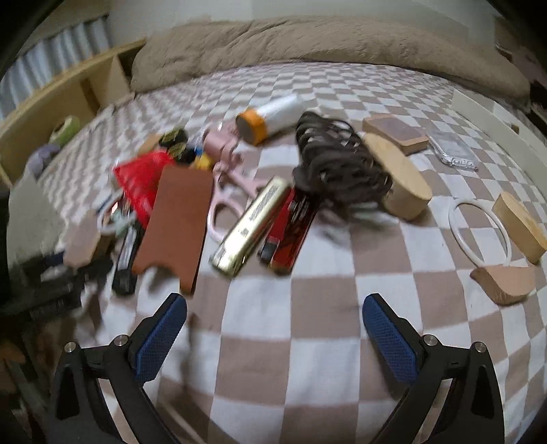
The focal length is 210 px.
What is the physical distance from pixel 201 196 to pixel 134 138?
37.1 centimetres

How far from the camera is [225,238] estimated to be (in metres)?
0.139

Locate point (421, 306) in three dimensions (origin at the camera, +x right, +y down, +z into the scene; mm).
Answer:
(88, 43, 100)

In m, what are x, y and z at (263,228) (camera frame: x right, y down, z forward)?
(-0.008, -0.005, 0.144)

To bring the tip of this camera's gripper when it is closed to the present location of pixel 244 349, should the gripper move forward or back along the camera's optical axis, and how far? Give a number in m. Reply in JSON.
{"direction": "back", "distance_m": 0.025}

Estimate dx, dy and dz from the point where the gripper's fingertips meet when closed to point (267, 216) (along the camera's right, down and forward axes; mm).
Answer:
(-7, -50, 17)

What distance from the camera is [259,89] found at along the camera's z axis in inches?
14.24

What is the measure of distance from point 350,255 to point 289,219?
0.155 feet

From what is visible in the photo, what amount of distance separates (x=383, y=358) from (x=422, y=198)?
0.106m

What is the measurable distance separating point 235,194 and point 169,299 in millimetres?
104

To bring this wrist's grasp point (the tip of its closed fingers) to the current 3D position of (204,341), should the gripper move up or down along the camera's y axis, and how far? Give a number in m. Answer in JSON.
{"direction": "down", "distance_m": 0.026}

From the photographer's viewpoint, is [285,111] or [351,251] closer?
[351,251]

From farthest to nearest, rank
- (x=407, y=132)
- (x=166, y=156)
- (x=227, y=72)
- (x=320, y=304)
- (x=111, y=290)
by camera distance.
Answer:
(x=227, y=72), (x=407, y=132), (x=166, y=156), (x=111, y=290), (x=320, y=304)

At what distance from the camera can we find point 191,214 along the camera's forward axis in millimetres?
150

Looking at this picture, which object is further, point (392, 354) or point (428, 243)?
point (428, 243)

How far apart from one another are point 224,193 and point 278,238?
74mm

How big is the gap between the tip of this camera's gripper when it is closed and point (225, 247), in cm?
4.5

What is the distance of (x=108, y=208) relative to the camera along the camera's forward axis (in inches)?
6.83

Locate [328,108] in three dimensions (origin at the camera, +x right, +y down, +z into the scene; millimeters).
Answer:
(81, -193, 271)

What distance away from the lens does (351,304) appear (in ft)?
0.363

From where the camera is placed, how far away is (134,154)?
0.303m

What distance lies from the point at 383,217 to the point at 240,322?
0.123m

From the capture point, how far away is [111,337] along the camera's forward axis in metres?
0.113

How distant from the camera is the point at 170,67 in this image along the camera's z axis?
0.559 meters

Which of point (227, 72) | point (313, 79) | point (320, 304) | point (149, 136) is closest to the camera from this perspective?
point (320, 304)

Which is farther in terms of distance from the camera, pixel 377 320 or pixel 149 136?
pixel 149 136

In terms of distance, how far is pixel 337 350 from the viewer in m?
0.096
